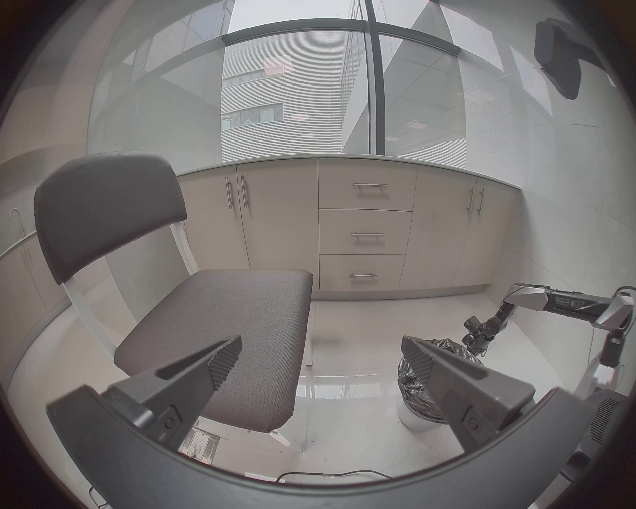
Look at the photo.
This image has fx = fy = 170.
Which object, point column 406, row 148 or point column 332, row 186, has more distance to the camera?
Answer:
point column 406, row 148
Any idea how far point column 261, row 109 is from point column 411, row 144? Measure in centimetres. Number only.
Answer:
113.6
Estimate the real-world distance between point column 191, row 162 and point column 332, row 186. Measure in centimetres. Number only.
Answer:
90.2
Now find how far point column 439, row 206 is from point column 413, row 219. Measure in centimetres. Number only.
Answer:
15.5
Please report the distance between the lens and point column 261, row 109. Measure in centimetres. Number only.
Answer:
99.4
Would point column 191, row 162 be farther from the viewpoint than point column 411, row 144? Return a boolean.
Answer:
False
distance from camera to point column 439, row 206? Measure in centimetres. Number only.
Answer:
71.6
